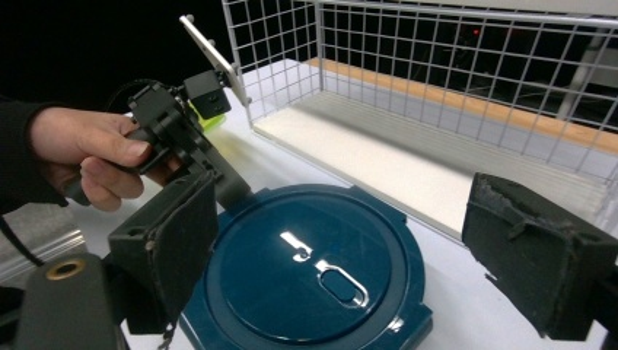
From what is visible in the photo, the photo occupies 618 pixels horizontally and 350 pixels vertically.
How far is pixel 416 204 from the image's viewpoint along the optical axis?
308 mm

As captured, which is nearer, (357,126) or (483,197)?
(483,197)

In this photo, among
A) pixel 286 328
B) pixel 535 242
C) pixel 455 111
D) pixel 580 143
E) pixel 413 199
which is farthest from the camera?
pixel 455 111

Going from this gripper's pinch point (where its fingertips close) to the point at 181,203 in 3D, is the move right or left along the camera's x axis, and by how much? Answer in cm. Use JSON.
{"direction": "left", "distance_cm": 3.9}

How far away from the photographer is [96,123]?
0.911 ft

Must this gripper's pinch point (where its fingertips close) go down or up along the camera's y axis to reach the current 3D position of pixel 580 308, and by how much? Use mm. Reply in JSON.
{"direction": "down", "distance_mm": 21}

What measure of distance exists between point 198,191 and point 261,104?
484 mm

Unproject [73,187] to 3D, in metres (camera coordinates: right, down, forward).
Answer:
(-0.211, 0.011, 0.282)

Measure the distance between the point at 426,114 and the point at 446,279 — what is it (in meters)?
0.276

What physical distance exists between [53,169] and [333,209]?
0.263 meters

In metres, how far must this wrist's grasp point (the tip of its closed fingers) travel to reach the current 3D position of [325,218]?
0.115

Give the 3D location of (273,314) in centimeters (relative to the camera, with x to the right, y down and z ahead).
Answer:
(-1.9, 7.6, 17.2)

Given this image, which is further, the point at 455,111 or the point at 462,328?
the point at 455,111

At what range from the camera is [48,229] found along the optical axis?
124.2cm

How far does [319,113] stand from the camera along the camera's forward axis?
477 mm

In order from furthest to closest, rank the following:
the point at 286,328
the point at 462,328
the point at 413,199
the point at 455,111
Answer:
1. the point at 455,111
2. the point at 413,199
3. the point at 462,328
4. the point at 286,328

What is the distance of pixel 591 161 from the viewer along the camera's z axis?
35.1 centimetres

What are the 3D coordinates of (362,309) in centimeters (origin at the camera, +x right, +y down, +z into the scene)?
(2.9, 7.3, 17.0)

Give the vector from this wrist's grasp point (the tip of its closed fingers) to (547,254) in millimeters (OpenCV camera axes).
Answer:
(41, 10, -47)

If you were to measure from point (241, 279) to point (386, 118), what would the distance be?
33.1cm

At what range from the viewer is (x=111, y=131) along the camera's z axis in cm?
26.8

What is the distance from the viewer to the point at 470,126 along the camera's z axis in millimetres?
425

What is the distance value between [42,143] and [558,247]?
358 mm

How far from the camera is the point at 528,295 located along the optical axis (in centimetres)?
7.1

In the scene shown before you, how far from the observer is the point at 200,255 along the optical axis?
0.085 m

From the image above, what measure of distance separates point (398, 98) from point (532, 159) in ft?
0.716

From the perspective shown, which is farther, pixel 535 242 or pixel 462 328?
pixel 462 328
